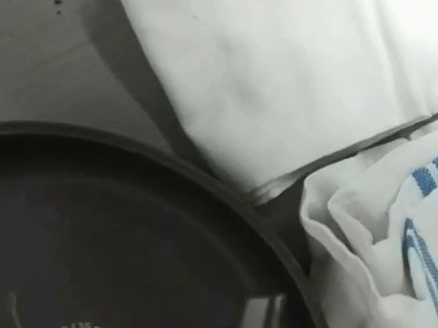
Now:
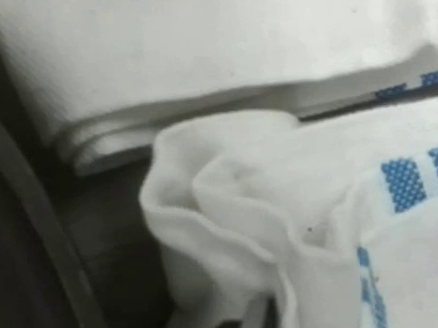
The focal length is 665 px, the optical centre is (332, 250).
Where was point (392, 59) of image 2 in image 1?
[403, 122]
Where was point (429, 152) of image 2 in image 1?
[432, 161]
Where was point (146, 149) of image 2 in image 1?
[292, 188]
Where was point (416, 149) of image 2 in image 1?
[426, 161]
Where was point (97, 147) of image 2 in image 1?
[269, 194]
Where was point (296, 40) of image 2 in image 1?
[356, 121]
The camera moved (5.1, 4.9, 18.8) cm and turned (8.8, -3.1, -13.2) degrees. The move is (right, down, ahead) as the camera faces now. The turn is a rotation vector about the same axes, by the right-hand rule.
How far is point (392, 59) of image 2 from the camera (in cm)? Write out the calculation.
In image 1: (403, 122)
Lens distortion: small
Corrected for the turn = (403, 122) rotated by (-8.8, 3.1, 13.2) degrees = (454, 248)
Parallax in y = 248 - 59 = 189 px
Pixels from centre = 248 - 250 = -2 px
Depth = (focal length × move down - pixels from centre × move ahead) / parallax = (665 × 4.9 - (-2) × 18.8) / 189 = (3258.5 - (-37.6)) / 189 = 3296.1 / 189 = 17.4 cm
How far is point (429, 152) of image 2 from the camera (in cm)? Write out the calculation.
In image 1: (432, 161)
Lens distortion: small
Corrected for the turn = (432, 161) rotated by (-8.8, 3.1, 13.2) degrees = (474, 292)
Parallax in y = 292 - 152 = 140 px
Pixels from centre = 292 - 250 = 42 px
Depth = (focal length × move down - pixels from centre × move ahead) / parallax = (665 × 4.9 - 42 × 18.8) / 140 = (3258.5 - 789.6) / 140 = 2468.9 / 140 = 17.6 cm
